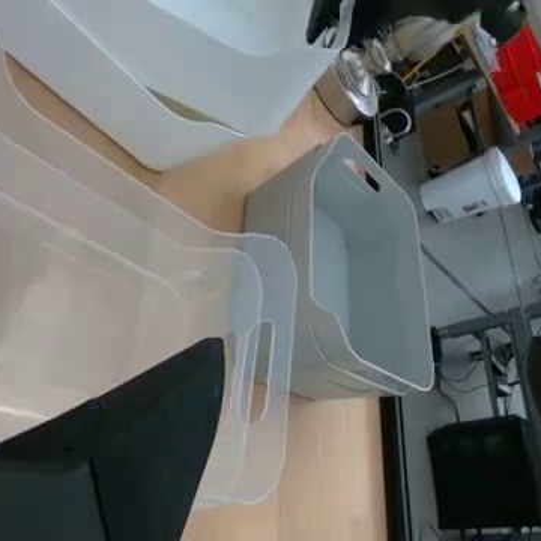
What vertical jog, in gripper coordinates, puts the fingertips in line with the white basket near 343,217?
Shift 0.066 m down.

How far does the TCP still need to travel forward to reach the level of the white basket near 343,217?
0.389 m more.

